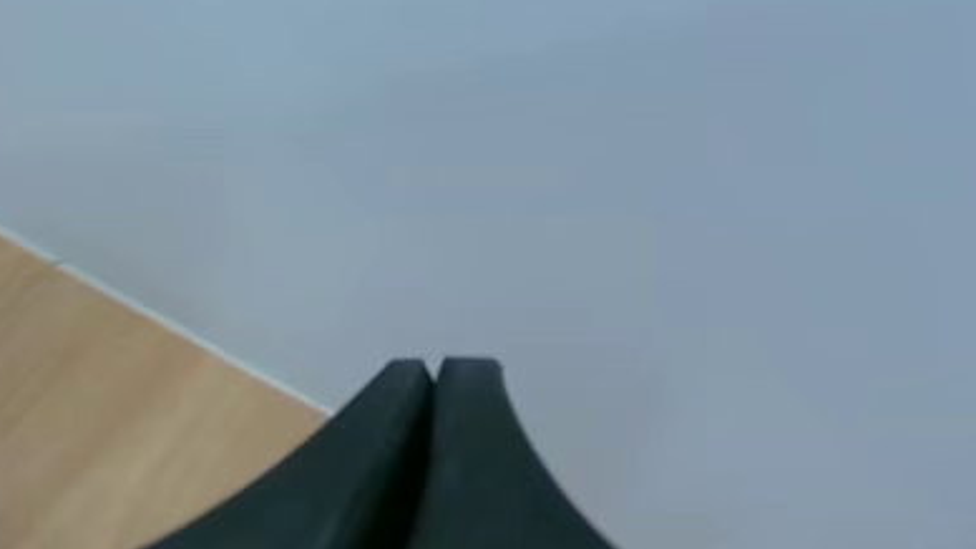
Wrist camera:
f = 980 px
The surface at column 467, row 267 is 0.113 metres above the table.
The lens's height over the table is 0.343 metres.
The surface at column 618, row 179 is 0.173 metres above the table.
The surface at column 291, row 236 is 0.085 metres above the table.
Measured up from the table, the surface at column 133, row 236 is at 0.041 metres.
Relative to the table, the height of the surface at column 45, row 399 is 0.000 metres.
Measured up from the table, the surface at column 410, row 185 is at 0.134 metres.
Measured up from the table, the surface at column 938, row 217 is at 0.208 metres.
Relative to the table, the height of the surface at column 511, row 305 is 0.106 metres.
